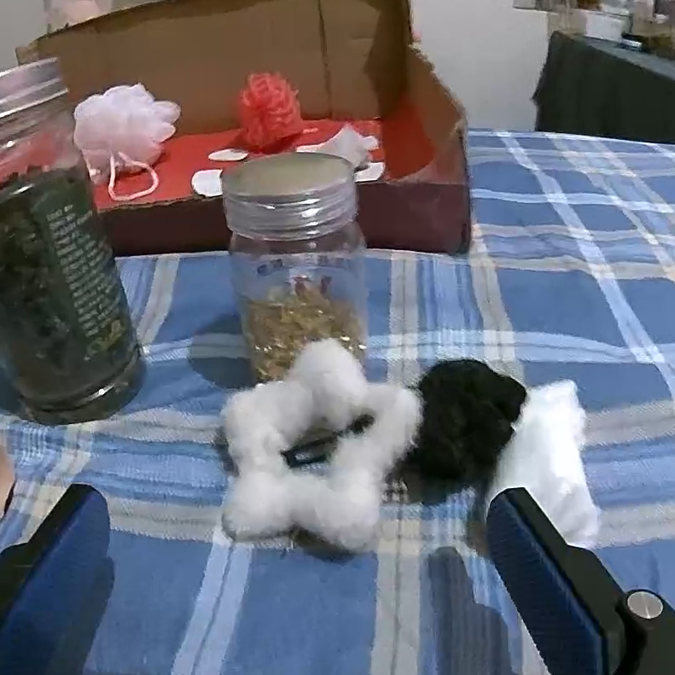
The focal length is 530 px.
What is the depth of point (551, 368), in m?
0.179
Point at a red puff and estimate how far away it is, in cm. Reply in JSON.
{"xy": [267, 103], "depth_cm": 37.8}
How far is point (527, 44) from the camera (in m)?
1.043
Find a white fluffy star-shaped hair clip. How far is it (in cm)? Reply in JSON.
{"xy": [324, 392], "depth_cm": 15.2}
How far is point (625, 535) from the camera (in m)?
0.123
